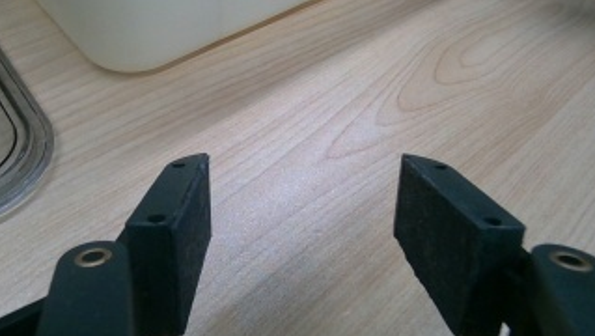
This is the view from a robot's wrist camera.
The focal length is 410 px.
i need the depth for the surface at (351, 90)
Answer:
18.7cm
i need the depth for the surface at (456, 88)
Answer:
19.6cm
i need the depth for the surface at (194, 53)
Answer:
19.0cm
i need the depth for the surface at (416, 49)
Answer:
21.3cm
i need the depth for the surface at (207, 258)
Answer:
12.9cm
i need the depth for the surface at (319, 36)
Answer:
21.0cm
